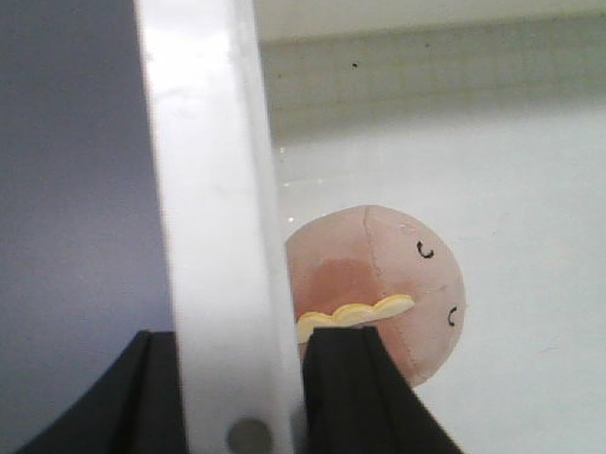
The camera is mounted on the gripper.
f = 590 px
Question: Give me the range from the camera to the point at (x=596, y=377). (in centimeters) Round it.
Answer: It's roughly 34 centimeters from the lens.

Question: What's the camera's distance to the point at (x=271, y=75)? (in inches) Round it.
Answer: It's 13 inches away.

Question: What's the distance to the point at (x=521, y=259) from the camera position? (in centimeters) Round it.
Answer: Roughly 34 centimeters from the viewpoint.

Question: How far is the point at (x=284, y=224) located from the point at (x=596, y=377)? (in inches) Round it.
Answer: Somewhere around 8 inches.

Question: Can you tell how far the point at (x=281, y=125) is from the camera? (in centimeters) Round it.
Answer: The point at (x=281, y=125) sits about 32 centimeters away.

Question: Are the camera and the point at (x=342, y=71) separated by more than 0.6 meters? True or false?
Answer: false

